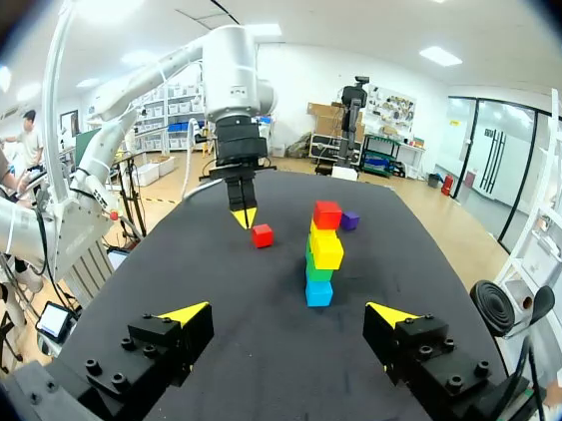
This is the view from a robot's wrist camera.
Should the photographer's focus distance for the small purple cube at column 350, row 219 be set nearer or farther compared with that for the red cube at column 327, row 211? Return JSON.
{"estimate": "farther"}
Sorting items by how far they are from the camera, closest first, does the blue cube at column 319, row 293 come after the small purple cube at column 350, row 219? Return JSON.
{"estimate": "no"}
